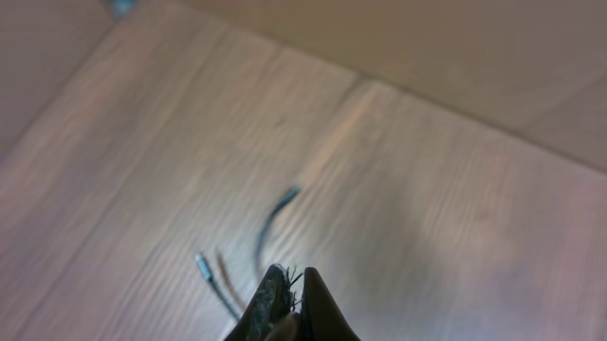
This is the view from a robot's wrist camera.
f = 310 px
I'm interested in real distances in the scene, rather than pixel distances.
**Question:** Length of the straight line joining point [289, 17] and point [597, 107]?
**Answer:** 36.2 cm.

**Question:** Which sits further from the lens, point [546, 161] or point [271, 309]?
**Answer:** Point [546, 161].

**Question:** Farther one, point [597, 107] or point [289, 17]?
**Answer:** Point [289, 17].

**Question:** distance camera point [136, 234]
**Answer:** 38.2 cm.

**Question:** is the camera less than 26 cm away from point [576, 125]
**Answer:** No.

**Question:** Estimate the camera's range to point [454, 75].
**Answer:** 36.8 cm.

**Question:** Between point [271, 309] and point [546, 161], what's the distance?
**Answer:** 46.0 cm.

